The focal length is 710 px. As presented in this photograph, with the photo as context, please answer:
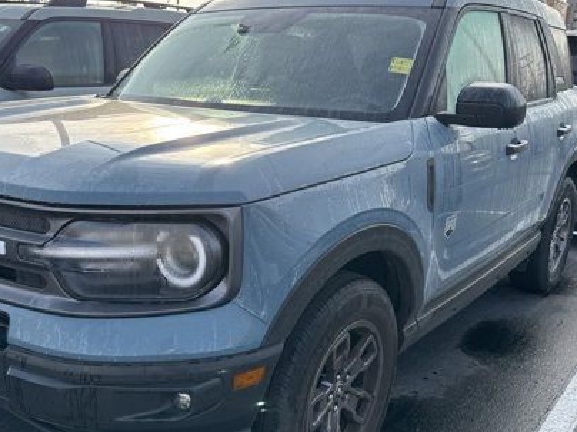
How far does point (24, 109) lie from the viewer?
10.6ft

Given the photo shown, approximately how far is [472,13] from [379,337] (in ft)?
5.87

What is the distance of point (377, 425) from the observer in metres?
2.96

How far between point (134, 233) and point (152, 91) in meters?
1.83

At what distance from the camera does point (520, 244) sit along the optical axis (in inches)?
177

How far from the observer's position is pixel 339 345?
262 cm

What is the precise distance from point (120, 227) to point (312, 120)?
1.18m

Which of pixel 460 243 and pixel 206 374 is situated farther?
pixel 460 243

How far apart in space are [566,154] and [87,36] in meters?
3.87

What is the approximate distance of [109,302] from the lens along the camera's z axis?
2053mm

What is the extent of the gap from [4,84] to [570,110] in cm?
404

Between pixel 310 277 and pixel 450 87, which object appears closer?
pixel 310 277

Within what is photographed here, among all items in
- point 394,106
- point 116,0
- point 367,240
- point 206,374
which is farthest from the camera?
point 116,0

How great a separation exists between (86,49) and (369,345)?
425cm

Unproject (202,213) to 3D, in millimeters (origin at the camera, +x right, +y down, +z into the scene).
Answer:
(-249, -8, 2044)

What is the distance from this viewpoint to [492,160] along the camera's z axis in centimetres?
364

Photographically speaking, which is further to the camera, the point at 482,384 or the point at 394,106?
the point at 482,384

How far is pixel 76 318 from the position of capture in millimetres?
2016

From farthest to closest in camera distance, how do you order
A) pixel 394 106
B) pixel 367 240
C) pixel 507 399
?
pixel 507 399, pixel 394 106, pixel 367 240

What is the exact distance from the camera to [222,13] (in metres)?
4.03

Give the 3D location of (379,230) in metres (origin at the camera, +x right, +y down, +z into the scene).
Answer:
(0.33, 0.05, 2.65)

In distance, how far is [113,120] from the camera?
2.86 meters

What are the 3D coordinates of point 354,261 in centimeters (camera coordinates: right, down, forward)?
(26, 18, 280)
